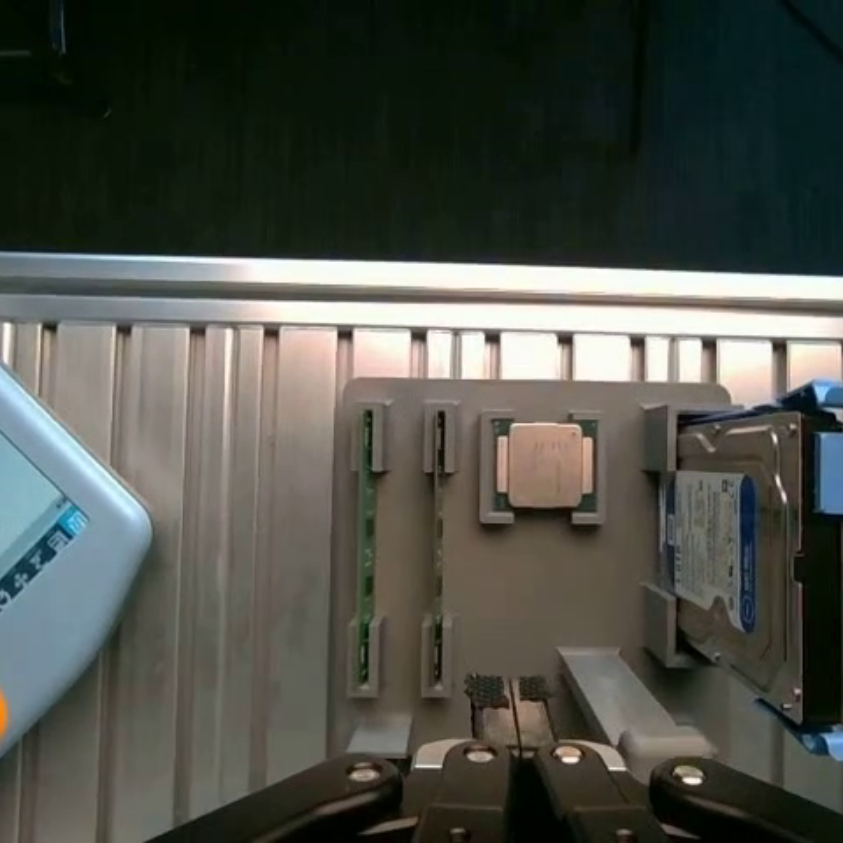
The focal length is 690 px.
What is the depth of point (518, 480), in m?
0.353
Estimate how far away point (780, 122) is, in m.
1.270
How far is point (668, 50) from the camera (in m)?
1.268
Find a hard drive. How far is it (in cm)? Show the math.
Pixel: (764, 540)
Endpoints: (760, 698), (770, 412)
Apparent span = sqrt((770 - 760)^2 + (698 - 412)^2) = 286 px
Real span: about 10.2 cm
Distance from the camera = focal length * real span / apparent span = 690 * 10.2 / 286 = 24.6 cm
